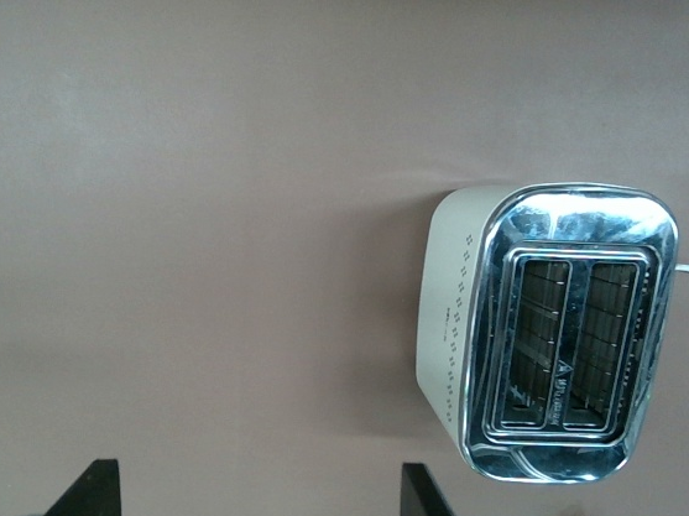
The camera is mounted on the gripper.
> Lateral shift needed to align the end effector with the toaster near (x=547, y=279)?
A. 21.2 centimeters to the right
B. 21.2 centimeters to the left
A
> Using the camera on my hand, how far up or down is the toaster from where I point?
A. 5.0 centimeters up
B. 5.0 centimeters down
A
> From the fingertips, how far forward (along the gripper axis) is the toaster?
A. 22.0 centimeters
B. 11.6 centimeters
A
